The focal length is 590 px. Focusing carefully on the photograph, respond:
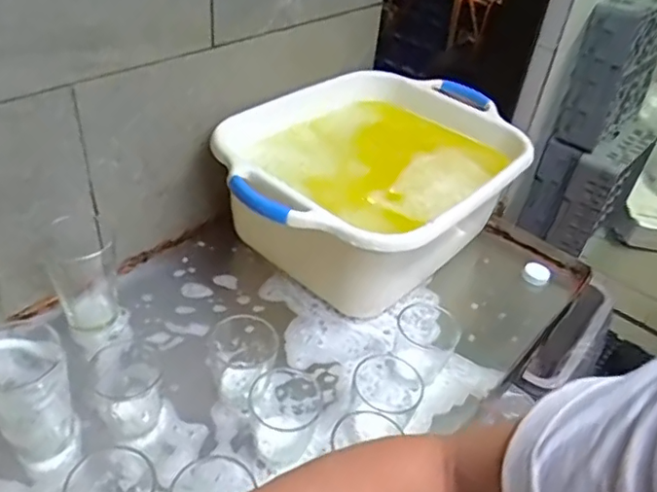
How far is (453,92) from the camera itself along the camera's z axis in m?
1.012

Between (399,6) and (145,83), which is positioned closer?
(145,83)

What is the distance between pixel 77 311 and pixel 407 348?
429 mm

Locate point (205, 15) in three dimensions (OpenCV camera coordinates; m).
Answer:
(-0.160, -0.302, 0.767)

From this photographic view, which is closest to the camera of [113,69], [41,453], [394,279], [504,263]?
[41,453]

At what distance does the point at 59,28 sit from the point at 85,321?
1.166 feet

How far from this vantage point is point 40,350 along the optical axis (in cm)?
60.3

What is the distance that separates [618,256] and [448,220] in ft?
6.350

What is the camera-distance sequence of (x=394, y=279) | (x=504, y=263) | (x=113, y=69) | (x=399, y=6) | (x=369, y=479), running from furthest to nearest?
1. (x=399, y=6)
2. (x=504, y=263)
3. (x=394, y=279)
4. (x=113, y=69)
5. (x=369, y=479)

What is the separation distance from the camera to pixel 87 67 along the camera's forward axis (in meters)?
0.673

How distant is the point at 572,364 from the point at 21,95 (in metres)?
1.051

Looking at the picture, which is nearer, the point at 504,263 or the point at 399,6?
the point at 504,263

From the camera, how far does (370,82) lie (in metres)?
1.064

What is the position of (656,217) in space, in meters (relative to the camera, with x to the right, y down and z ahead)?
(1.366, -0.119, 2.439)

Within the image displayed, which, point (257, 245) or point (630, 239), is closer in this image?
point (257, 245)

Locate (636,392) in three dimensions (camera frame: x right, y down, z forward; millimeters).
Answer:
(148, 70, 282)

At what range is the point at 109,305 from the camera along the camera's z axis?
2.511 feet

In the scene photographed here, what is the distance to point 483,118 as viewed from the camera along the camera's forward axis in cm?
96.7

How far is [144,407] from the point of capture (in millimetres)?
661

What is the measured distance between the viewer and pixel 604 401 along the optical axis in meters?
0.297

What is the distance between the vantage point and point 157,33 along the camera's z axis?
2.384 ft

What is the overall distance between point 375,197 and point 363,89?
356mm

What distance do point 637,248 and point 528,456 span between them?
2401 mm
